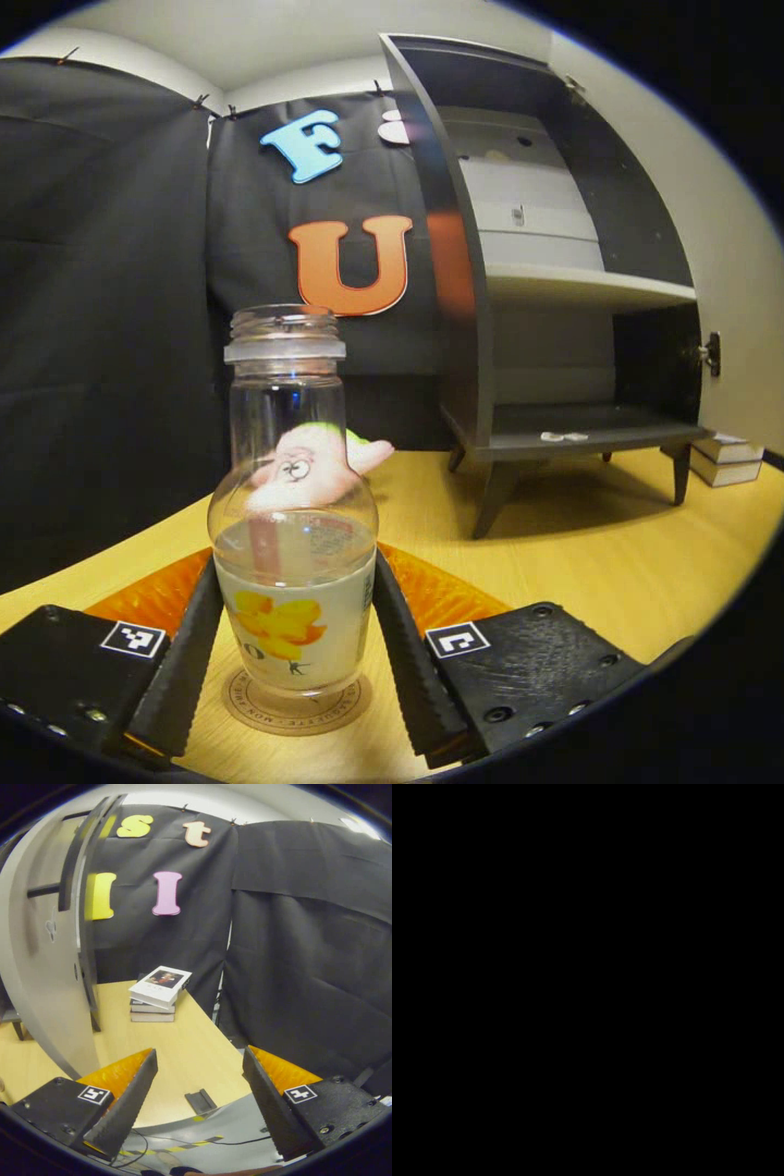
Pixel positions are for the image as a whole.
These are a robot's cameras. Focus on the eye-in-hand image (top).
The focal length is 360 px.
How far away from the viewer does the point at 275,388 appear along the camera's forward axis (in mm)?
98

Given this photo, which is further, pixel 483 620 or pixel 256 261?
pixel 256 261

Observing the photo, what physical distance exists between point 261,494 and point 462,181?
0.36 m

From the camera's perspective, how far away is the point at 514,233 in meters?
0.56

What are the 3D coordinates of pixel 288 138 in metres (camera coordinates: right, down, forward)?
(-0.243, -0.869, 0.744)

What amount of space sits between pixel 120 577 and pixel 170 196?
907 mm

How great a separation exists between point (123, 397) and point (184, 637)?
71.5cm

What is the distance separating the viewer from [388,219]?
71.7cm

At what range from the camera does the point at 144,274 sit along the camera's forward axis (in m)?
0.58

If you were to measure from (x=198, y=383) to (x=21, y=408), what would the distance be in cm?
42.7

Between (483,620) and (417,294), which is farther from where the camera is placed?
(417,294)

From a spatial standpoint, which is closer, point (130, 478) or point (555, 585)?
point (555, 585)

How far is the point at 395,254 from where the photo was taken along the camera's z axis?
0.72 metres

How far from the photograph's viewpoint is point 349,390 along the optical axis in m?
0.77

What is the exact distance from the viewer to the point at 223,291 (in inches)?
29.61

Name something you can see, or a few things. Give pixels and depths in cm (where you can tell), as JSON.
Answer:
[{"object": "bottle", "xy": [294, 544], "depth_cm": 9.1}, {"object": "coaster", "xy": [295, 704]}]

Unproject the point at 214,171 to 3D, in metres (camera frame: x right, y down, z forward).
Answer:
(-0.457, -0.741, 0.721)

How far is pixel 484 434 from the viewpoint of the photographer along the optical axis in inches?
13.31
